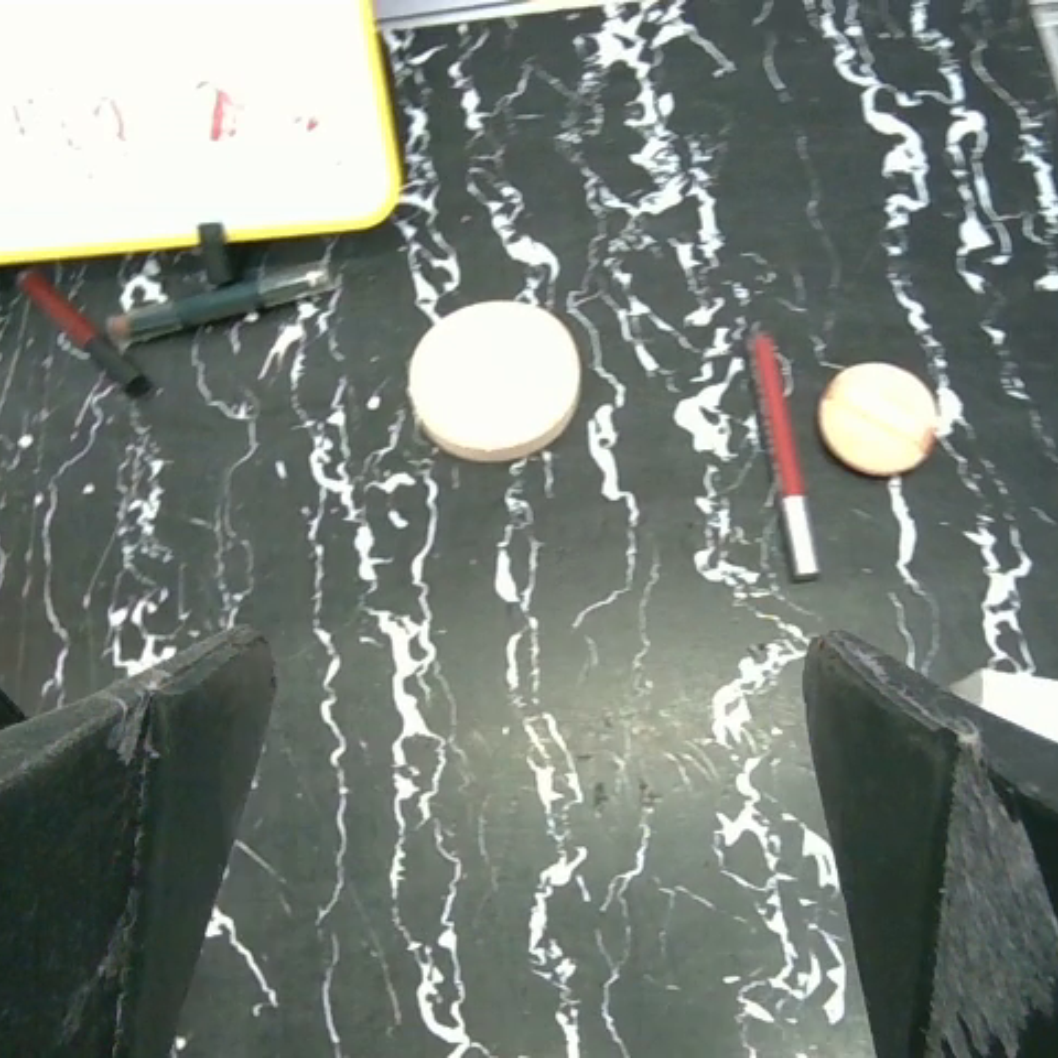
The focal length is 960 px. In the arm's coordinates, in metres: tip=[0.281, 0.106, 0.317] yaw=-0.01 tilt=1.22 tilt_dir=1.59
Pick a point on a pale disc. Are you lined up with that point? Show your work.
Pale disc: pixel (499, 353)
Where the gripper would land, going straight down: (609, 805)
Error right in the picture: about -0.052 m
Error up in the picture: about 0.225 m
Picture right, in the arm's axes = (cos(yaw), sin(yaw)) = (cos(-0.01), sin(-0.01)) = (1.000, -0.010)
Picture up, in the arm's axes = (-sin(yaw), cos(yaw)) = (0.010, 1.000)
Move = error right * picture right + error up * picture up = -0.052 * (1.000, -0.010) + 0.225 * (0.010, 1.000) = (-0.050, 0.226) m
Goal = tip + move = (0.281, 0.106) + (-0.050, 0.226) = (0.231, 0.332) m
Distance to move = sqrt((-0.050)^2 + 0.226^2) = 0.231 m
Lined up (within 0.02 m)? 0.231 >= 0.02, so no
